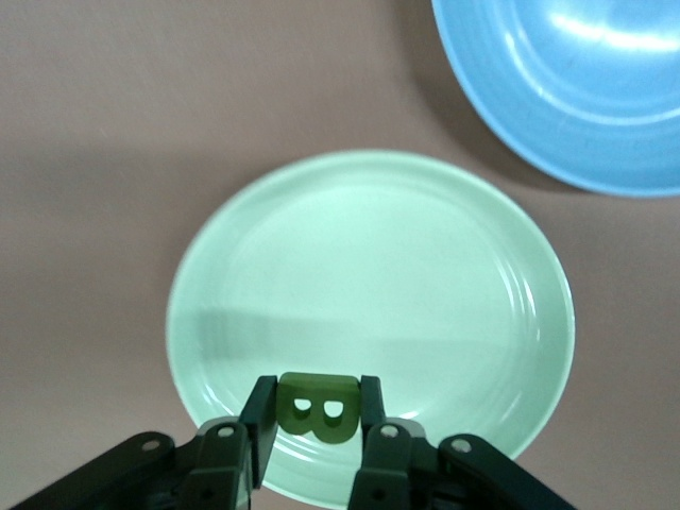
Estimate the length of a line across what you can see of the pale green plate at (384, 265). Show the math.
Real span ≈ 18.5 cm
Edge pixels: (177, 276), (573, 316)
Span in pixels = √((573 - 177)² + (316 - 276)²) = 398 px
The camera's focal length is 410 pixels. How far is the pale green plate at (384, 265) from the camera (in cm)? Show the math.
Distance from the camera = focal length · real span / span in pixels = 410 · 18.5 / 398 = 19.1 cm
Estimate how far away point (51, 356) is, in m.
0.236
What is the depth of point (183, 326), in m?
0.202
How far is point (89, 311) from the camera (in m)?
0.226
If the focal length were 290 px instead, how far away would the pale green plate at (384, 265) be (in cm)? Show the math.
Distance from the camera = focal length · real span / span in pixels = 290 · 18.5 / 398 = 13.5 cm
